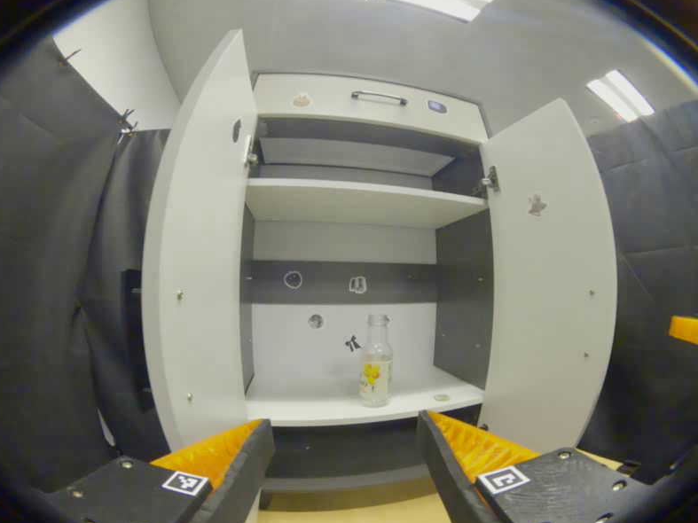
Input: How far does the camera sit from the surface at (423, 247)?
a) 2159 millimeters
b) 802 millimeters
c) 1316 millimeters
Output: b)
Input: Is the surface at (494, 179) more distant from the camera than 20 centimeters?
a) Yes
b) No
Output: a)
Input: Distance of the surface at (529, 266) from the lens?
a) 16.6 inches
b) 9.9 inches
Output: a)
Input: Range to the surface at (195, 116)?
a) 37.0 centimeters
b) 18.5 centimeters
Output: b)
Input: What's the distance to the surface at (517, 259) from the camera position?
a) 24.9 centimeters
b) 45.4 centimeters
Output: b)
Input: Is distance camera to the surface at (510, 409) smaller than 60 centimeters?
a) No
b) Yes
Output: b)
